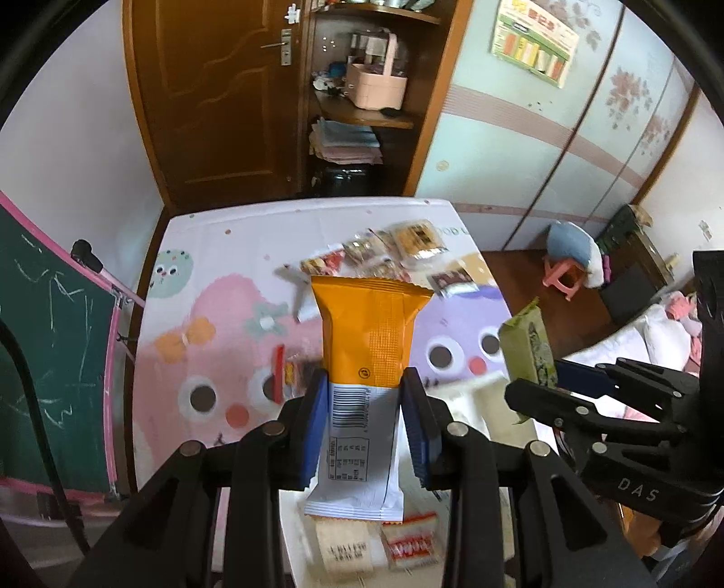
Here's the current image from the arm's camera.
**distance camera the orange-and-white snack packet at [369, 357]
No need to be exact. Reply in plain English.**
The depth of the orange-and-white snack packet at [369, 357] is 111 mm.

**distance camera pixel [534, 315]
No need to be exact. Reply in plain English.**
The depth of pixel [534, 315] is 138 mm.

**distance camera pixel [221, 144]
No need to be exact. Reply in plain English.**
The depth of pixel [221, 144] is 1144 mm.

**distance camera the cartoon-print table at [226, 253]
No need to be exact. Reply in plain English.**
The depth of the cartoon-print table at [226, 253] is 464 mm.

**distance camera pixel [160, 358]
No need to be exact. Reply in plain English.**
The depth of pixel [160, 358] is 346 mm.

**distance camera pixel [342, 362]
No need to be exact. Reply in plain English.**
The depth of pixel [342, 362] is 111 mm.

**Who's closer to the camera, pixel [492, 232] or pixel [200, 408]? Reply in plain English.**
Weighing pixel [492, 232] against pixel [200, 408] for camera distance, the nearer is pixel [200, 408].

